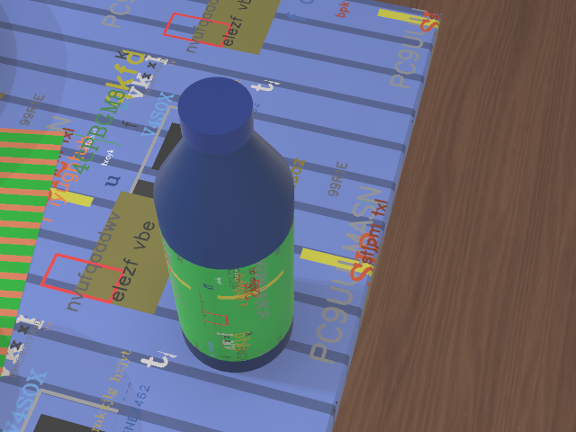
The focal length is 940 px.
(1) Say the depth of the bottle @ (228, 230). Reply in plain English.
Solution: Its depth is about 399 mm.
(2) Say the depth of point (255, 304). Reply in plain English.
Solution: Its depth is about 452 mm.
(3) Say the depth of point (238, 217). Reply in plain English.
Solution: Its depth is about 397 mm.
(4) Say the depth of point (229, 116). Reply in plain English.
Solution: Its depth is about 370 mm.
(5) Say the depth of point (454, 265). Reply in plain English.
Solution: Its depth is about 1549 mm.
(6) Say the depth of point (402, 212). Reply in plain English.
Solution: Its depth is about 1606 mm.
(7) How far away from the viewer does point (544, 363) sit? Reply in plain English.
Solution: 1452 mm.
